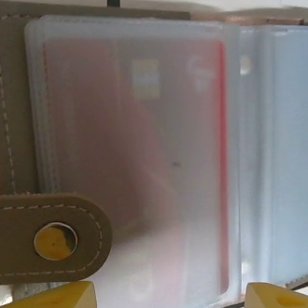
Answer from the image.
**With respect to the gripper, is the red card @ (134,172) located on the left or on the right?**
left

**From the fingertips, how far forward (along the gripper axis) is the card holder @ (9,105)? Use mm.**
19 mm

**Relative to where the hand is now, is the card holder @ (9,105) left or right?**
left

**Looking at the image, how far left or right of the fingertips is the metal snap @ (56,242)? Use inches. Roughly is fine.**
left 1 in

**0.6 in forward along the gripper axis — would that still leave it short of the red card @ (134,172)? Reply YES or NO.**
YES

